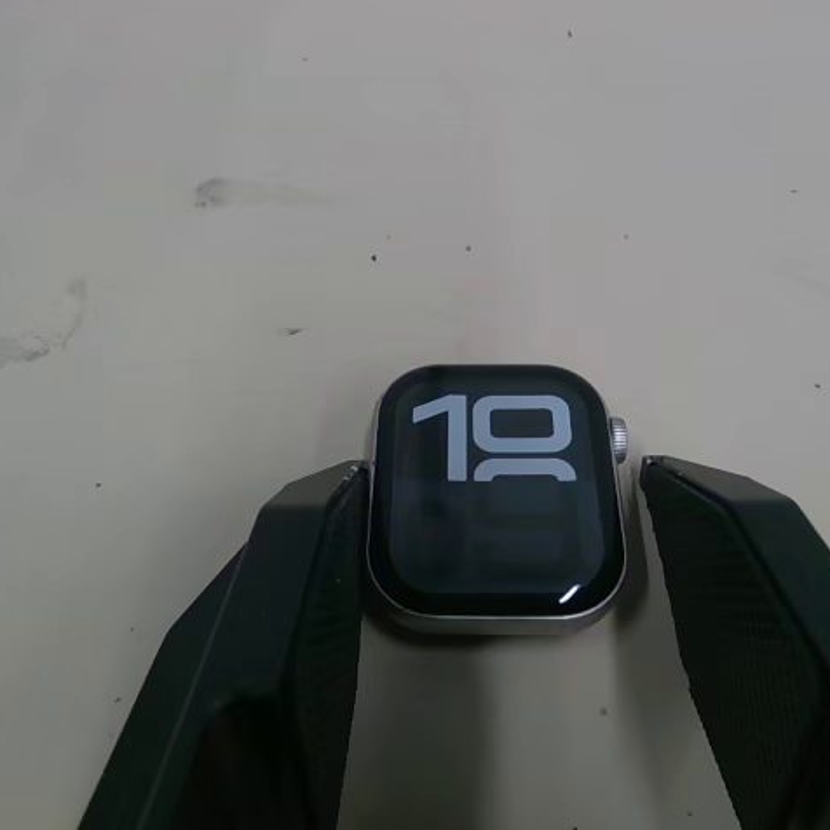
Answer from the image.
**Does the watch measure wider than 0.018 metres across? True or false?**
true

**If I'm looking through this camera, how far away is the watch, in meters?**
0.092 metres

